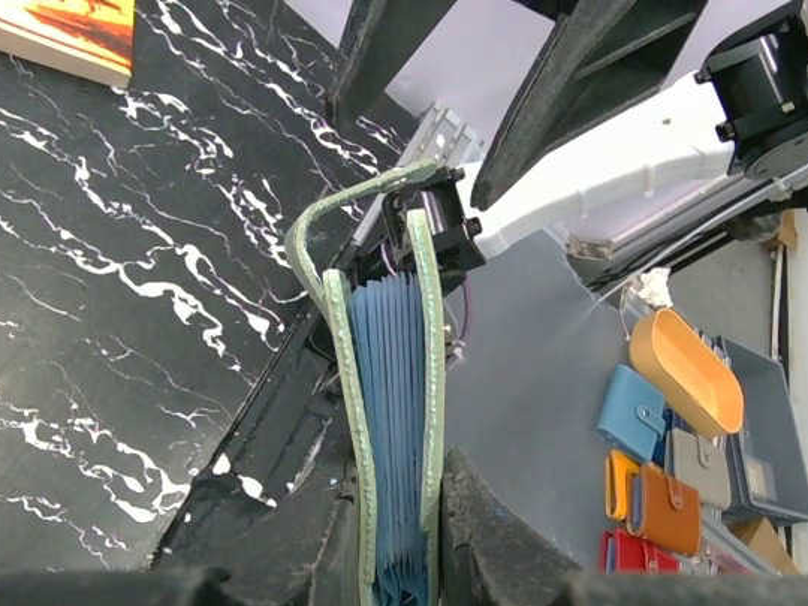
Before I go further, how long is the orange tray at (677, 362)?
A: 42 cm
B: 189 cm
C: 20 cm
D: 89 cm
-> C
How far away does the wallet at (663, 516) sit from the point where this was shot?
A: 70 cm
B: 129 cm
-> A
